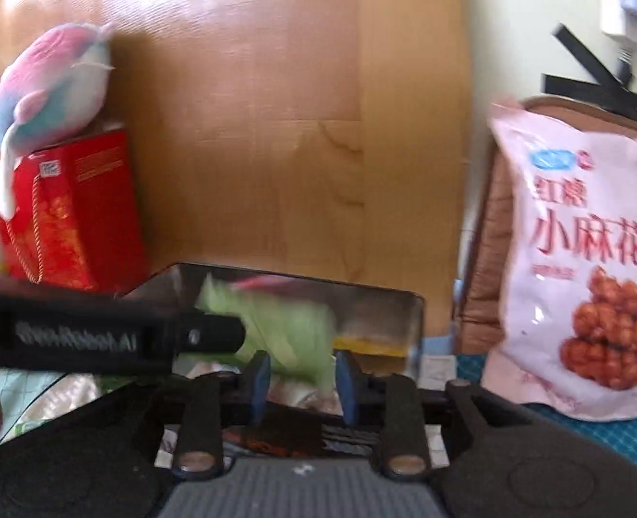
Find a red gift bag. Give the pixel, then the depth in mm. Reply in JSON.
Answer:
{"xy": [70, 215], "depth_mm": 301}

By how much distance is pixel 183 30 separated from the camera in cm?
29.3

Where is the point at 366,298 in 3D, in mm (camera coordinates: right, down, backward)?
(34, 27, -252)

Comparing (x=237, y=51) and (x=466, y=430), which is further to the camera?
(x=237, y=51)

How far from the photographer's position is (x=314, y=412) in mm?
146

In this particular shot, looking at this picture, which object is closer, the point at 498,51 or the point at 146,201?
the point at 498,51

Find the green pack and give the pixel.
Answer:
(291, 331)

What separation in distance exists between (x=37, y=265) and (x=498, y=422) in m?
0.477

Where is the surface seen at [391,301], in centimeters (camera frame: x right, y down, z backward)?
(5.1, 2.9, -24.6)

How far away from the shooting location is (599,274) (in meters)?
0.190

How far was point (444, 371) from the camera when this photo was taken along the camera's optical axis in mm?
277

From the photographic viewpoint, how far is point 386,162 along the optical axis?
303 millimetres

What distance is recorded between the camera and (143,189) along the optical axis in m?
0.389

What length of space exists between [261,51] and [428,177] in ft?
0.611

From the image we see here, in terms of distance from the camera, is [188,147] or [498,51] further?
[188,147]

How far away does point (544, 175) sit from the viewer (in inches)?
8.68

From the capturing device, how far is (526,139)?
0.758 ft

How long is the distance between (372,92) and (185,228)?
257mm

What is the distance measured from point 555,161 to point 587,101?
9.7cm
